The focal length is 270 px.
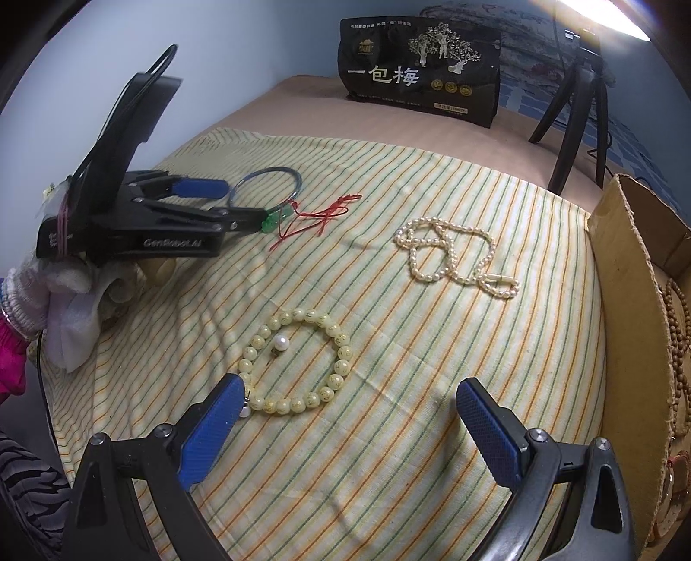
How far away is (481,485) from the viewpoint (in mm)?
90

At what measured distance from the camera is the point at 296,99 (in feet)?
1.21

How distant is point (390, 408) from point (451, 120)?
1.151ft

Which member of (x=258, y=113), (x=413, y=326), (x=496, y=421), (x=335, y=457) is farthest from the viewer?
(x=258, y=113)

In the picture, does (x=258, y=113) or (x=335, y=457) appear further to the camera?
(x=258, y=113)

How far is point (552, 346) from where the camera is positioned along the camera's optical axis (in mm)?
116

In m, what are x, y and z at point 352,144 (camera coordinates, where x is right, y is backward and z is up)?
(0.005, -0.241, 0.160)

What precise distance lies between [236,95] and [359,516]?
631mm

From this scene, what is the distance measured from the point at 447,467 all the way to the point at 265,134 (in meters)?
0.39

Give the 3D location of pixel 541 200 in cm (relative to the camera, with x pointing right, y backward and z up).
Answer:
(17.1, -17.6, 8.7)

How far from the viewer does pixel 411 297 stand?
14.5cm

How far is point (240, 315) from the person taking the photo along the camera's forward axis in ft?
0.51

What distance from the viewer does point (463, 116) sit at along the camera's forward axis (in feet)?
0.88

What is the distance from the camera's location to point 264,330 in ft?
0.47

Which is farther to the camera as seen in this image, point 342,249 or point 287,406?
point 342,249

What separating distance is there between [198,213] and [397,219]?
5.15 inches

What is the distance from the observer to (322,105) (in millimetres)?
333

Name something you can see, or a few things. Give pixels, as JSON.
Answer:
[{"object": "cardboard box", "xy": [622, 276]}]
